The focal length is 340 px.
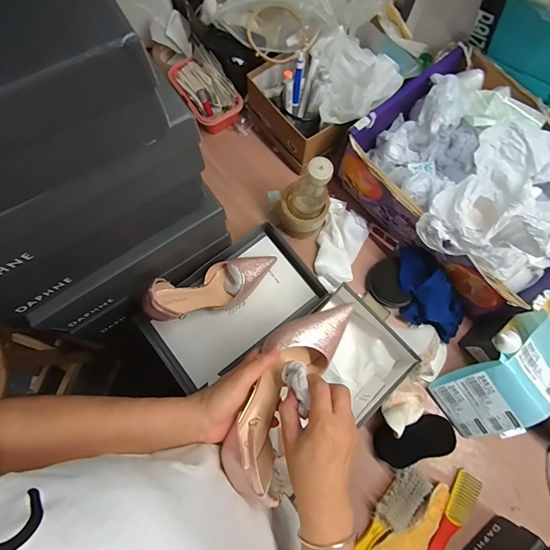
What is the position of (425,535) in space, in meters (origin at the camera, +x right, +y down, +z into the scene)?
(0.242, 0.420, 0.545)

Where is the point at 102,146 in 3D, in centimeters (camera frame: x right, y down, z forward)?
(-14.0, -10.4, 27.4)

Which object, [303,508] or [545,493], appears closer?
[303,508]

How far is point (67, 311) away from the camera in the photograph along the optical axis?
46.7cm

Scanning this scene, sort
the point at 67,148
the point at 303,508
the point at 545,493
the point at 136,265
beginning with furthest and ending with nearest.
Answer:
1. the point at 545,493
2. the point at 136,265
3. the point at 303,508
4. the point at 67,148

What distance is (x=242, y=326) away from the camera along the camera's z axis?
0.639 m

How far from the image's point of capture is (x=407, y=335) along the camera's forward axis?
618 millimetres

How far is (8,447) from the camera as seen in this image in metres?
0.293

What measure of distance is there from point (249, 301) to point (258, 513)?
355 millimetres

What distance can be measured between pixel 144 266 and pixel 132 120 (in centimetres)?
26.2

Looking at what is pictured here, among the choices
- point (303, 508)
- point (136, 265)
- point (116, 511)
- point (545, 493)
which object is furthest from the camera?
point (545, 493)

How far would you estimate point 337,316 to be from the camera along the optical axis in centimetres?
44.7

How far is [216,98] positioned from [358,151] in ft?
1.087

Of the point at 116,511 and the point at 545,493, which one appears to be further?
the point at 545,493

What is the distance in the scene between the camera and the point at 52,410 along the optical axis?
32.9 cm

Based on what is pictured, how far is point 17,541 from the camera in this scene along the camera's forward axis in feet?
0.577

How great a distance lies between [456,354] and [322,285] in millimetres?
272

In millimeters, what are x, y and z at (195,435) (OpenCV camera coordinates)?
(-84, 169, 356)

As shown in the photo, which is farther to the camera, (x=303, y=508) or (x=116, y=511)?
(x=303, y=508)

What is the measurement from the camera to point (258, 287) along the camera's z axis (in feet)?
2.123

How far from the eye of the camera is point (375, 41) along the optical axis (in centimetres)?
73.6

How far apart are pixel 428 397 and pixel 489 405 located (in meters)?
0.094

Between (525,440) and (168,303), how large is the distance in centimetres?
66.5
